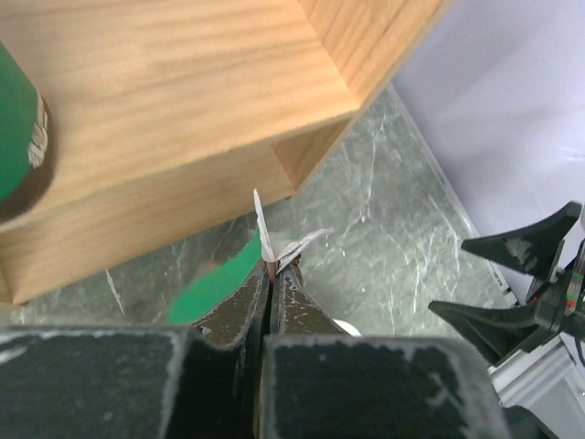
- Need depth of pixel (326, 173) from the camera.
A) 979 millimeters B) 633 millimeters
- B)
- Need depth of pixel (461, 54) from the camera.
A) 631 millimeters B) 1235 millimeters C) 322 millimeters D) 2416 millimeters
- A)
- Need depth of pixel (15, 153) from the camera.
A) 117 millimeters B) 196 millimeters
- B)
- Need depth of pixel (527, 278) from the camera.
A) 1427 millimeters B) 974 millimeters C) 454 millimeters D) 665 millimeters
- D)
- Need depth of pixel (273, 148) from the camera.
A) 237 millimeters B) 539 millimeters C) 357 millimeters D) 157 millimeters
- B)
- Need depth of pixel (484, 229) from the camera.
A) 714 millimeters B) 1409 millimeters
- A)
